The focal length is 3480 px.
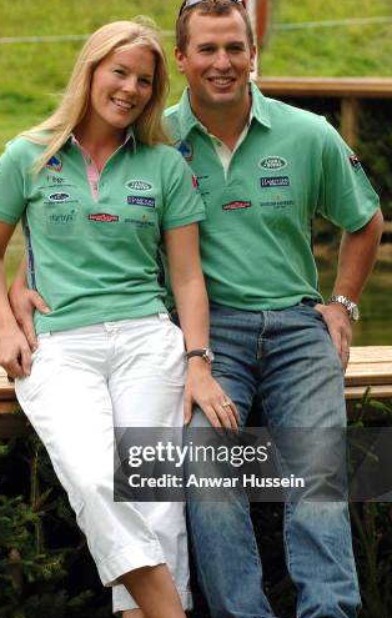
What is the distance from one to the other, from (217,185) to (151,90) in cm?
34

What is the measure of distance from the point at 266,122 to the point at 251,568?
145 centimetres

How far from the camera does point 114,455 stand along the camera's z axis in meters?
8.06

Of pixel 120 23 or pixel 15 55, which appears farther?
pixel 15 55

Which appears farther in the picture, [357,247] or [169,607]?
[357,247]

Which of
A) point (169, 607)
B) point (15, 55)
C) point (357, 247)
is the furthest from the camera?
point (15, 55)

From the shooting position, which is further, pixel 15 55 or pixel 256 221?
pixel 15 55

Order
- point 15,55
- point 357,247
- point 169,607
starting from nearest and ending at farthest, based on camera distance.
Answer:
point 169,607, point 357,247, point 15,55

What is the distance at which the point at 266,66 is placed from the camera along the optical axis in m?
36.7

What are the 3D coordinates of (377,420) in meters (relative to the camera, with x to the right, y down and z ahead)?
(0.49, 0.30, 9.43)

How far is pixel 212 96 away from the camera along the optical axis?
890cm

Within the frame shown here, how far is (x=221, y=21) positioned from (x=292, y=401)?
3.38ft

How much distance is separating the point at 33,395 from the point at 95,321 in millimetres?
236

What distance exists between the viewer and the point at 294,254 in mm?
8987

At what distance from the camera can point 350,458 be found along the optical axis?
30.3 feet

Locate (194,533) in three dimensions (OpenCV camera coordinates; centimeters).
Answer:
(0, 52, 809)

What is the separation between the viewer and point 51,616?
8.74 m

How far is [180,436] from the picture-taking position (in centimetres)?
835

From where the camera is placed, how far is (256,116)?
29.4ft

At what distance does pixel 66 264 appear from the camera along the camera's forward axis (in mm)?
8453

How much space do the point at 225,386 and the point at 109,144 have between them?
708mm

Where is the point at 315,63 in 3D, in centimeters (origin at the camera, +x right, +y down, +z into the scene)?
(129, -267, 3778)

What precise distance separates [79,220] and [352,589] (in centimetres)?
119
